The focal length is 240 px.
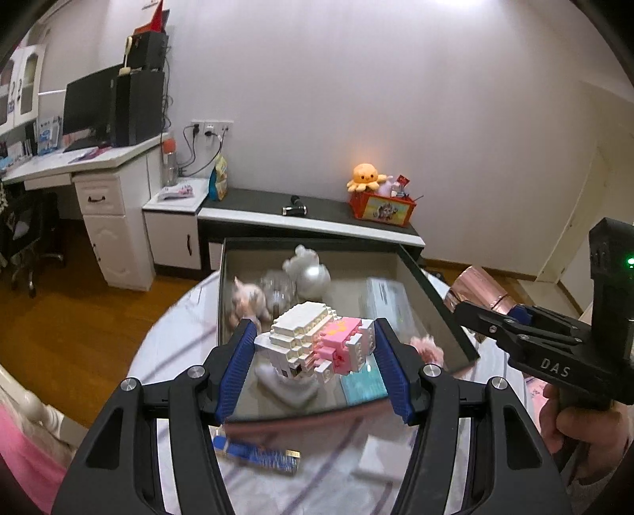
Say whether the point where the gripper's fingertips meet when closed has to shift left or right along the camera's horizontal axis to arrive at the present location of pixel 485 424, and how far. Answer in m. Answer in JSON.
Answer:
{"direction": "right", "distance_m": 0.054}

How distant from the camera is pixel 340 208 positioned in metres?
1.346

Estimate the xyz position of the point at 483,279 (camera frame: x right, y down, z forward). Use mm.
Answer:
(136, 14, 159)

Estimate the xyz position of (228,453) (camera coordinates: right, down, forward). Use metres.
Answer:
(-0.071, 0.162, 0.150)

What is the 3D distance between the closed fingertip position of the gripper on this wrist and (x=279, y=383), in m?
0.103

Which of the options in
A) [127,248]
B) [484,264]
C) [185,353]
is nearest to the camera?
[185,353]

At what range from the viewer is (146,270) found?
1081 mm

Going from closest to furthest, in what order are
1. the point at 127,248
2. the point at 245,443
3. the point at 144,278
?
the point at 245,443
the point at 127,248
the point at 144,278

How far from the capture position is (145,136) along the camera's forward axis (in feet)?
2.888

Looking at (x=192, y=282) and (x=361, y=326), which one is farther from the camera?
(x=192, y=282)

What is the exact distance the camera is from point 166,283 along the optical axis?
1190 mm

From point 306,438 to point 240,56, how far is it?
144.0cm

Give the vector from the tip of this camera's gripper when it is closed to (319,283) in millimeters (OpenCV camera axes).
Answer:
(9, -7, 179)

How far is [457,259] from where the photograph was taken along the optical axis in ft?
5.952

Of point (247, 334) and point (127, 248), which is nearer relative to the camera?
point (247, 334)

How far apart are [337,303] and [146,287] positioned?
47.07 inches

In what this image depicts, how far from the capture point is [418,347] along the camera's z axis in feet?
0.856

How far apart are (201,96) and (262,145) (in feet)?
1.513

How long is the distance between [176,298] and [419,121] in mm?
1660

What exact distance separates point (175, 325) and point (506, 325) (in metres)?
0.321

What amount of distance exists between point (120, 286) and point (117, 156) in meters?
0.735

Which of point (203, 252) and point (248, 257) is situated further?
point (203, 252)

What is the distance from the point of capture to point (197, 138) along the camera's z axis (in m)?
1.120

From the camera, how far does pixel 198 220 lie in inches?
41.18

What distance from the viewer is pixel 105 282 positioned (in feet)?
3.454

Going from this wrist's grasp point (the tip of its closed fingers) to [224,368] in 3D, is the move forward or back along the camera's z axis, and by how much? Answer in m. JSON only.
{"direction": "back", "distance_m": 0.055}

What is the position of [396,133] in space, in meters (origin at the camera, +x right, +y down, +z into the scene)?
(0.483, -0.727, 1.205)
